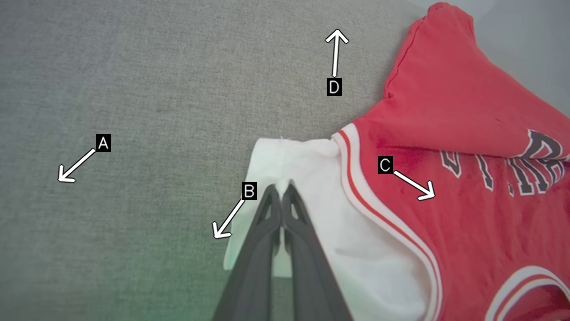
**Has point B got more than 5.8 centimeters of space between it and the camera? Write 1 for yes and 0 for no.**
1

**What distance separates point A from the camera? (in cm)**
9.3 centimeters

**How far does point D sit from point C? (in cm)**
14.2 centimeters

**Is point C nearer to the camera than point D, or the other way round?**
Point C

